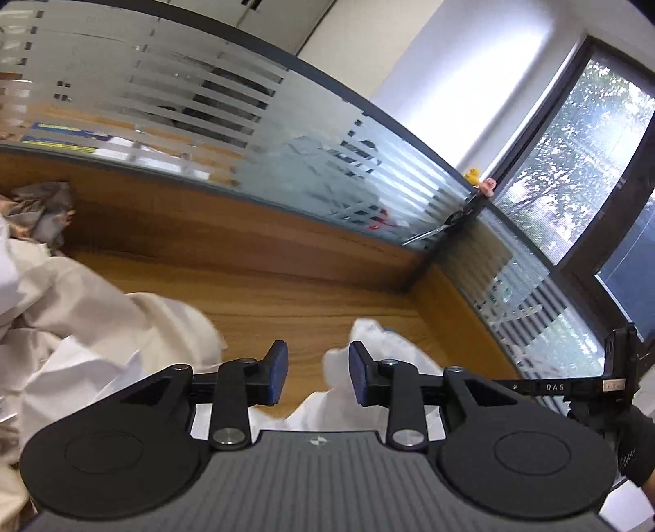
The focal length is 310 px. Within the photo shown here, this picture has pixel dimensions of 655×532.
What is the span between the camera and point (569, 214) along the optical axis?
113.9 centimetres

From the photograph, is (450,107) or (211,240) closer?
(211,240)

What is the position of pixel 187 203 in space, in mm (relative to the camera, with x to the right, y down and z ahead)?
(-190, -95, 395)

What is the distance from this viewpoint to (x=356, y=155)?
46.8 centimetres

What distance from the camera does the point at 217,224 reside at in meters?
0.44

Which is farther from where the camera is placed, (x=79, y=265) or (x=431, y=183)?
(x=431, y=183)

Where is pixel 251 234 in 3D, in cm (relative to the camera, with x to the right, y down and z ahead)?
(-11.4, -5.8, 48.4)

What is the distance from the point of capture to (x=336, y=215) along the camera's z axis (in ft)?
1.81

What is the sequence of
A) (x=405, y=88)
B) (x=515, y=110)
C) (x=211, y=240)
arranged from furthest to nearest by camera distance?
(x=515, y=110)
(x=405, y=88)
(x=211, y=240)

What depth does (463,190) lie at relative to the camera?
24.99 inches

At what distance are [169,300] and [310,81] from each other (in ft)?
1.11

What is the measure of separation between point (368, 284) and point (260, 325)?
0.34 metres

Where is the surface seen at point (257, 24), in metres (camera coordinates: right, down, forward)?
(-0.381, -1.455, 1.328)

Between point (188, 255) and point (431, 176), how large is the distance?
18.81 inches

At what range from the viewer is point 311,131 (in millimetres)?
406

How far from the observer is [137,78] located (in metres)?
0.25

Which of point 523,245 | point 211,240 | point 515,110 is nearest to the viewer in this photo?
point 211,240

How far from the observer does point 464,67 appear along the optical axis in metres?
1.05

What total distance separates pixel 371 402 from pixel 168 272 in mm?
415

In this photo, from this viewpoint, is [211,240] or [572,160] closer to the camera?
[211,240]

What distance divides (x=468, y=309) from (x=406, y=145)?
0.41 meters

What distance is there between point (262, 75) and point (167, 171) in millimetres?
178

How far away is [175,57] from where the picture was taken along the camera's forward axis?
256mm
